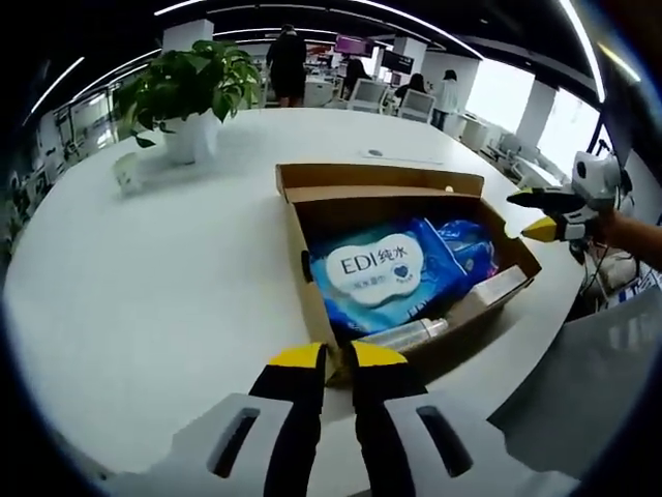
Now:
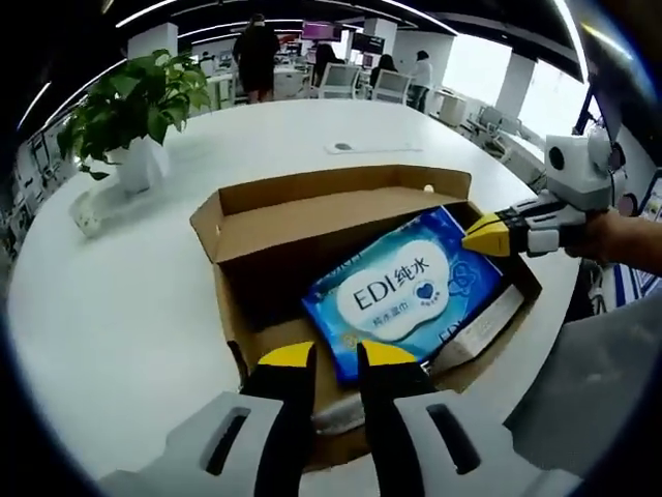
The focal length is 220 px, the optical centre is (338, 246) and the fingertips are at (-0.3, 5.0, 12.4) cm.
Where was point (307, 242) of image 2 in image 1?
[355, 204]
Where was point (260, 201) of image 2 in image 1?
[313, 181]
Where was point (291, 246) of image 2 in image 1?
[341, 206]
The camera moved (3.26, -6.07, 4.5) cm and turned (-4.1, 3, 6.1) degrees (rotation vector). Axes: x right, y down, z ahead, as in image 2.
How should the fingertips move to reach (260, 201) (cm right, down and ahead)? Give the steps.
Match in image 1: (313, 181)
Lens distortion: small
Without the rotation = (313, 181) rotated by (4.1, -3, -6.1) degrees = (293, 167)
Parallax in y = 167 - 201 = -34 px
Pixels from centre = 167 - 246 = -79 px
Depth = (focal length * move down - pixels from centre * move ahead) / parallax = (220 * (-6.07) - (-79) * 4.5) / (-34) = (-1335.4 - (-355.5)) / (-34) = -979.9 / (-34) = 28.8 cm
Right of the camera: about -11.0 cm
Down from the camera: about -6.4 cm
Offset = (right, down, depth) - fingertips = (-11.0, -6.4, 28.8) - (-0.3, 5.0, 12.4) = (-10.7, -11.4, 16.4) cm
Is that point where the fingertips would close? no
